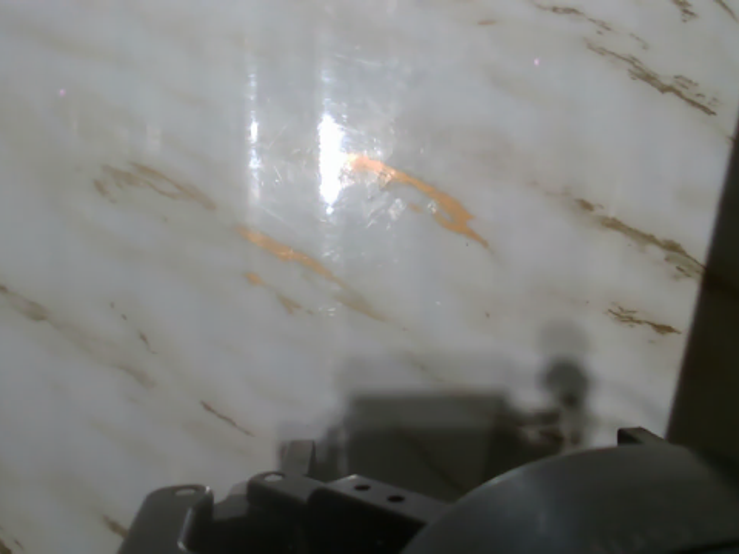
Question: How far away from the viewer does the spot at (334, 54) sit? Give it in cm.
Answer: 42.5

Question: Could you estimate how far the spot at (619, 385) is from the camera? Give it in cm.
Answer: 43.5

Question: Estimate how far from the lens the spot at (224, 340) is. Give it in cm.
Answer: 42.5

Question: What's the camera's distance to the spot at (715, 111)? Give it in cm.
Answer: 43.4

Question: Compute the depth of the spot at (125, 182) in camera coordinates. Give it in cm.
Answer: 42.2

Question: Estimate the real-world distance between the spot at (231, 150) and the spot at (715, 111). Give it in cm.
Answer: 29.5

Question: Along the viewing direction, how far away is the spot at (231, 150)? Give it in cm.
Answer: 42.4

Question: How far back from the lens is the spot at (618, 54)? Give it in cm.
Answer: 43.1

